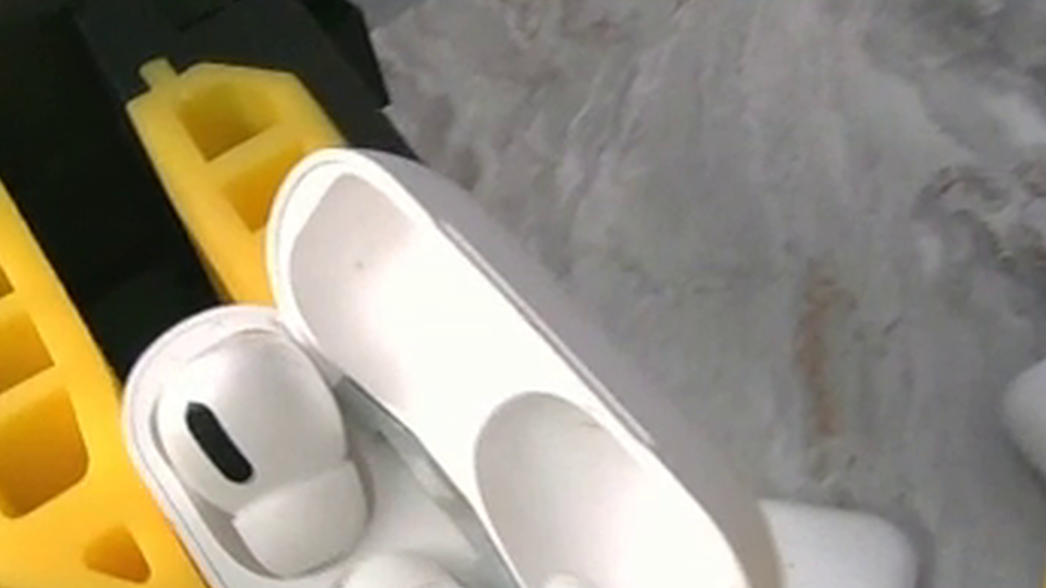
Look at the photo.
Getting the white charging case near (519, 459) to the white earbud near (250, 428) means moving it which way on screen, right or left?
left
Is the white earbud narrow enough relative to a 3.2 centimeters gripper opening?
yep
